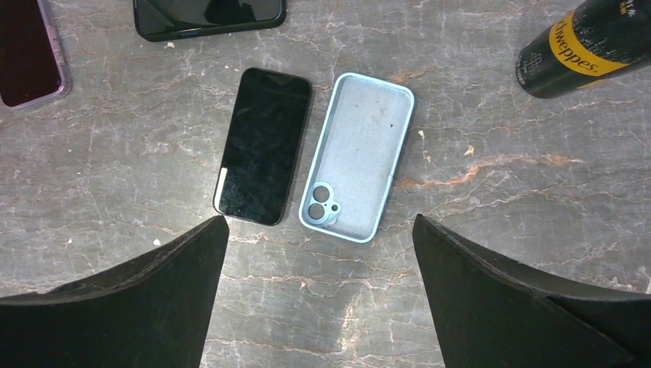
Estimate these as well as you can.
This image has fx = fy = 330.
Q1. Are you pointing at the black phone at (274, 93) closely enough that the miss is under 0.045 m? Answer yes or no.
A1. no

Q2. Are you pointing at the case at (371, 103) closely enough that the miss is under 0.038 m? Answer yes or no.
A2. no

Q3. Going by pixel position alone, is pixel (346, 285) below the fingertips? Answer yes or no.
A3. yes

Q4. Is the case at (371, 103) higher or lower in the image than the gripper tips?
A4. higher

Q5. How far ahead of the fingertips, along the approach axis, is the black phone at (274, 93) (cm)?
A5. approx. 19.0 cm

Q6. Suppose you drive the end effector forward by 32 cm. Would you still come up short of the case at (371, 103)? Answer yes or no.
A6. no

